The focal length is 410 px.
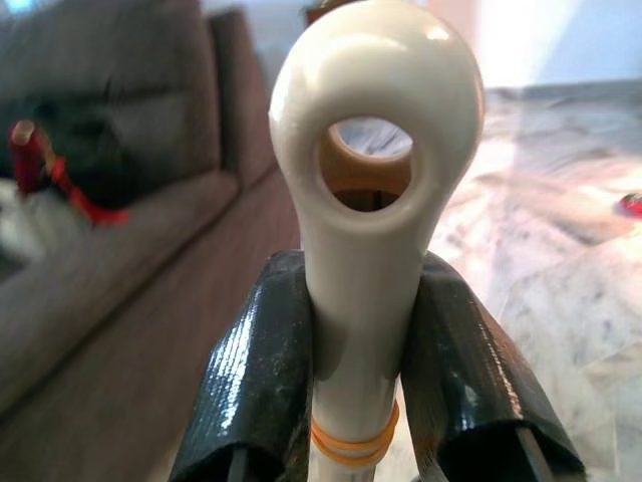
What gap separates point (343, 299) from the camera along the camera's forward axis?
7.0cm

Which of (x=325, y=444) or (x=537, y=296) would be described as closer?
(x=325, y=444)

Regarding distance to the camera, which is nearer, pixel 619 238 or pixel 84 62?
pixel 84 62

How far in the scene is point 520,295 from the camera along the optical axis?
110.5cm

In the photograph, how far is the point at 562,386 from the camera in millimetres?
865

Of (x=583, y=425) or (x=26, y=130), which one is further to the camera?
(x=583, y=425)

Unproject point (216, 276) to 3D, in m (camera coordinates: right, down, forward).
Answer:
(-0.217, 0.080, 0.835)

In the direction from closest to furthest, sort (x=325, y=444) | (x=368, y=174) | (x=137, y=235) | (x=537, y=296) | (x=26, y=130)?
(x=368, y=174) → (x=325, y=444) → (x=26, y=130) → (x=137, y=235) → (x=537, y=296)

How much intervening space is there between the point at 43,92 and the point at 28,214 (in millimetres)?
330

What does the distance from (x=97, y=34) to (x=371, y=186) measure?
36.46 inches

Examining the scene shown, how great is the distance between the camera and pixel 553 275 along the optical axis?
114.3 cm

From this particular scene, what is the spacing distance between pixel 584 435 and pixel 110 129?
107.4cm

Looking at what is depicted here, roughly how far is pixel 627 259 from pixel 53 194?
4.708 feet

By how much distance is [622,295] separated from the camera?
104.0 cm

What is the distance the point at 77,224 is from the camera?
821mm

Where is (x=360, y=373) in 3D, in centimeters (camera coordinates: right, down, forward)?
(0.8, 2.8, 8.3)

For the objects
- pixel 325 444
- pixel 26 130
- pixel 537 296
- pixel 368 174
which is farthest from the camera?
pixel 537 296

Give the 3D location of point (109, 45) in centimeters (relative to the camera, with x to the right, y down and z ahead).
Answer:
(-41.0, -37.1, 78.6)

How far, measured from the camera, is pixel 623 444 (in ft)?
2.490

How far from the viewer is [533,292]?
110.4 centimetres

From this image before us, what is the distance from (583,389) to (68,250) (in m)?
1.051

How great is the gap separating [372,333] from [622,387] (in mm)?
1027

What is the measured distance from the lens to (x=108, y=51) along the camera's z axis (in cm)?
79.0
